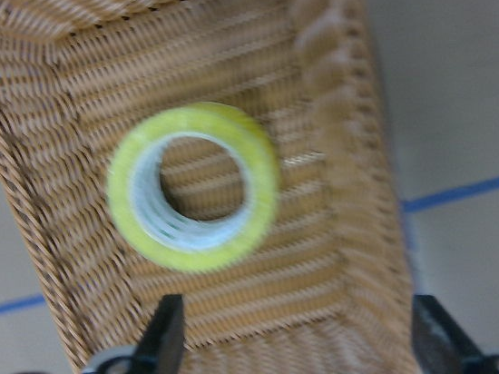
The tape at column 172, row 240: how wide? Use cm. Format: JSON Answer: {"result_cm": 11.1}
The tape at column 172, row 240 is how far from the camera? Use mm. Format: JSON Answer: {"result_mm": 283}
